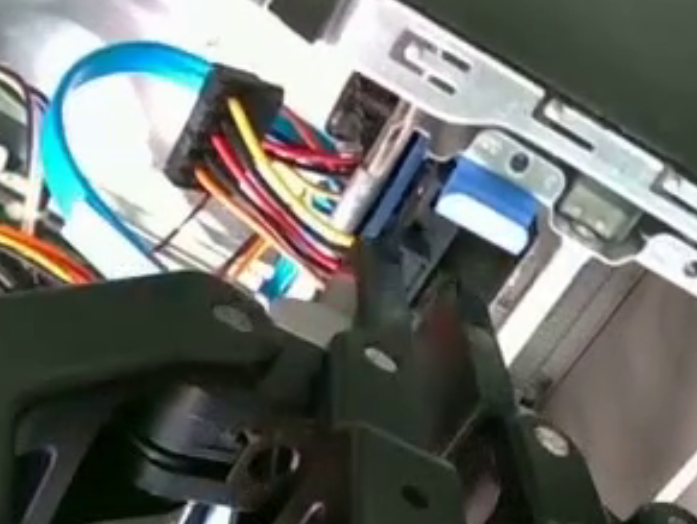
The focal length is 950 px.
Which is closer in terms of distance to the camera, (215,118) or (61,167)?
(61,167)

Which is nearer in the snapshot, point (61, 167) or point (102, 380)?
point (102, 380)

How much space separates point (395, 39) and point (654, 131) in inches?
1.62

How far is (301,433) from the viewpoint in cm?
11.1

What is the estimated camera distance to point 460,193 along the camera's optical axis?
0.536 ft

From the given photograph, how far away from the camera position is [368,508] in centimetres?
8.6

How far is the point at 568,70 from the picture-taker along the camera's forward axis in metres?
0.144

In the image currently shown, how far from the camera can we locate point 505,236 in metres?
0.165

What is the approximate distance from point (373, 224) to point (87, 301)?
3.41 inches

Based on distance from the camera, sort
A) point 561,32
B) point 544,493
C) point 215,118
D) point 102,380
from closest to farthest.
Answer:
1. point 102,380
2. point 544,493
3. point 561,32
4. point 215,118

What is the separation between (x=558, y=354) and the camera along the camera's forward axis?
0.342 metres

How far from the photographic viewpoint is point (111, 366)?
3.75 inches

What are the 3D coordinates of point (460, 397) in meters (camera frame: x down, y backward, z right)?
(0.020, -0.136, 0.016)

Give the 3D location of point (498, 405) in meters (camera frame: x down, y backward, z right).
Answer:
(0.020, -0.132, 0.021)

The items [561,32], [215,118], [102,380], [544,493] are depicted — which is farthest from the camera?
[215,118]

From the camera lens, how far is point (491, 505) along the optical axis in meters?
0.119

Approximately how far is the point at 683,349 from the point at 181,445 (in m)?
0.180

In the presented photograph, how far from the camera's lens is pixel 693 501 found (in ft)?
0.558

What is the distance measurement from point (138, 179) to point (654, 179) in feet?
0.756

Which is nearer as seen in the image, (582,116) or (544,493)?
(544,493)

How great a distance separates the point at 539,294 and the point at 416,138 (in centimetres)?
3.7

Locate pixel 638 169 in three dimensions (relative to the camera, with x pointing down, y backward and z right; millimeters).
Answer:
(-14, -151, 45)

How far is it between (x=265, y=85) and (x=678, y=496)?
10.7 centimetres
